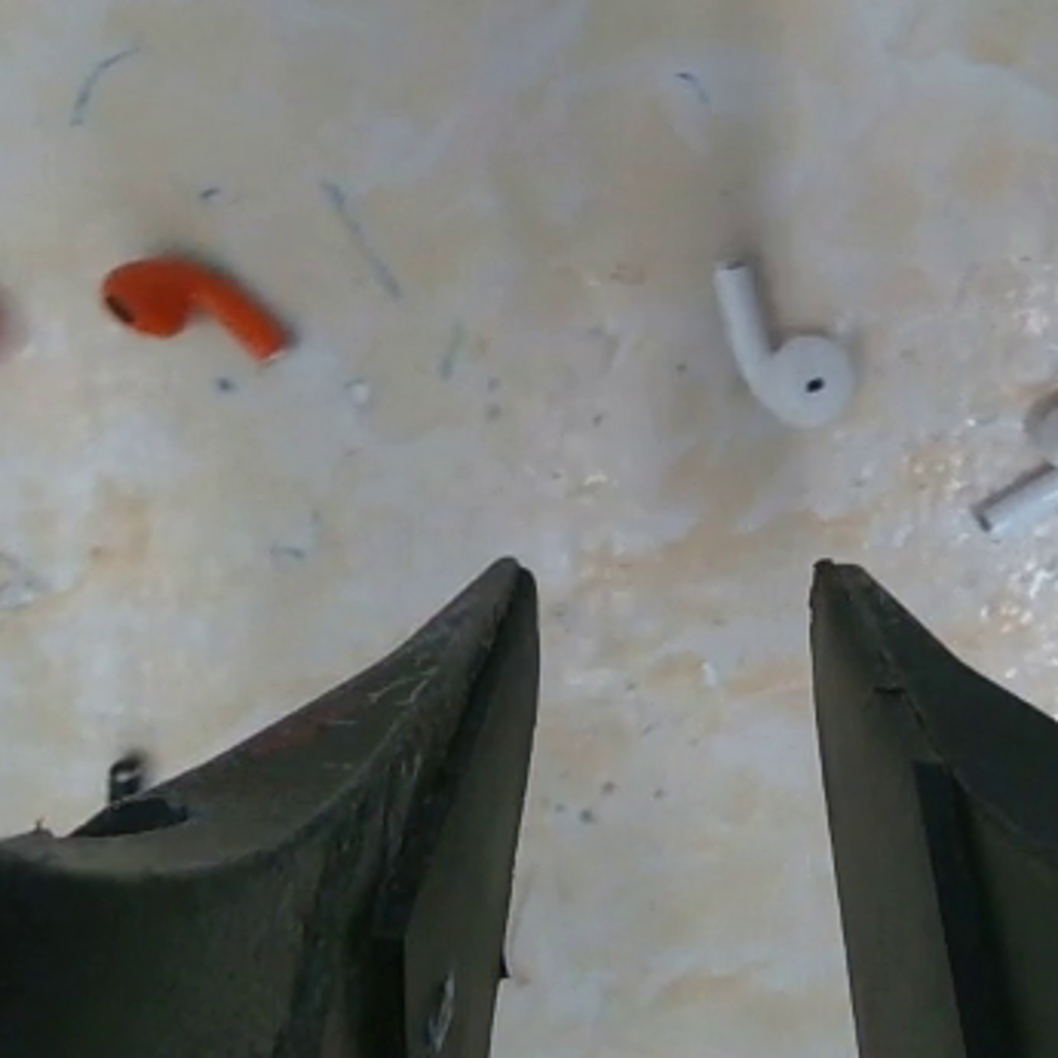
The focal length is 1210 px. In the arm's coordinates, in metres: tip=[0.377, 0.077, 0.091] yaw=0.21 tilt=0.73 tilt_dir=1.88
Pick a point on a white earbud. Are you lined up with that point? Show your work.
White earbud: pixel (805, 378)
Where the gripper would land if lowered straight down: (720, 469)
Gap right in the image ≈ 0.015 m
Gap up in the image ≈ 0.017 m
Image right, in the arm's axes = (cos(yaw), sin(yaw)) = (cos(0.21), sin(0.21)) = (0.978, 0.208)
Image up, in the arm's axes = (-sin(yaw), cos(yaw)) = (-0.208, 0.978)
Move = gap right × image right + gap up × image up = 0.015 × (0.978, 0.208) + 0.017 × (-0.208, 0.978) = (0.011, 0.020) m
New position = tip + move = (0.377, 0.077) + (0.011, 0.020) = (0.388, 0.097) m
Distance to move = √(0.011² + 0.020²) = 0.023 m
Lined up (within 0.02 m)? 0.023 ≥ 0.02, so no
